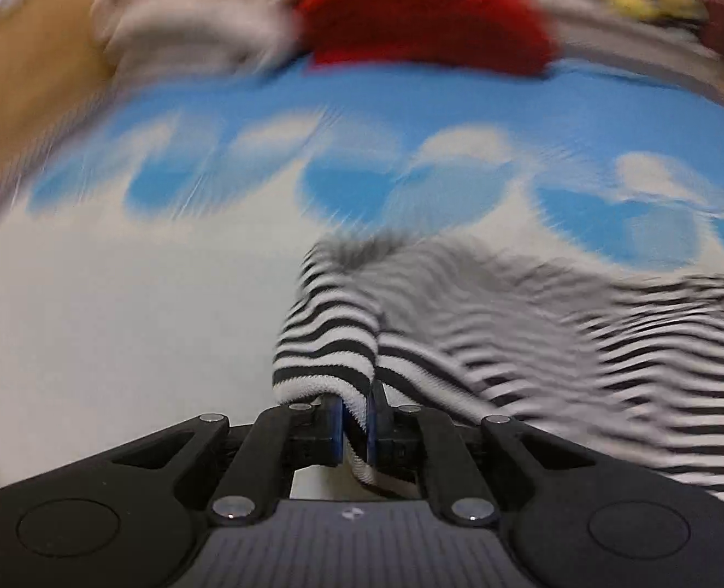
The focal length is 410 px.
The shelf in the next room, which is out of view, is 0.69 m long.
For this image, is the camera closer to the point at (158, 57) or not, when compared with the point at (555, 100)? No
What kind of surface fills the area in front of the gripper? A white surface with a blue wave-like pattern
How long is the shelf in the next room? 0.69 m
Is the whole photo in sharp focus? No, much of it is blurred, especially toward the top, while the gripper is clearer.
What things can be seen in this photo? A black gripper, striped fabric, a blue and white patterned surface, and red and pale cloth-like items
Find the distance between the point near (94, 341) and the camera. 366 mm
